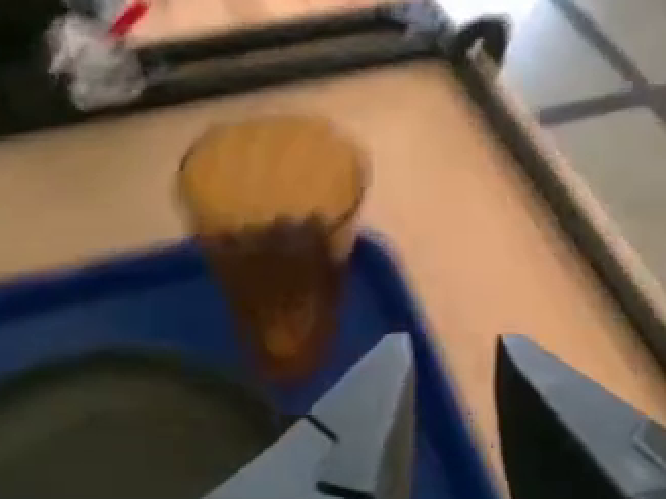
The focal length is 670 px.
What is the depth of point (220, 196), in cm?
36.4
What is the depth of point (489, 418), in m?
0.452
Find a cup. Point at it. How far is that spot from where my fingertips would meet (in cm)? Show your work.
Where the fingertips would meet: pixel (467, 375), depth ≈ 10.9 cm
Cup: pixel (273, 243), depth ≈ 33.6 cm
Ahead = object depth - fingertip depth = 33.6 - 10.9 = 22.7 cm
Right of the fingertips ≈ -7.6 cm
Down from the fingertips ≈ -2.8 cm
Straight-line distance = √(ahead² + right² + down²) = √(22.7² + (-7.6)² + (-2.8)²) = 24.1 cm
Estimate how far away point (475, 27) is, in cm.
68.9
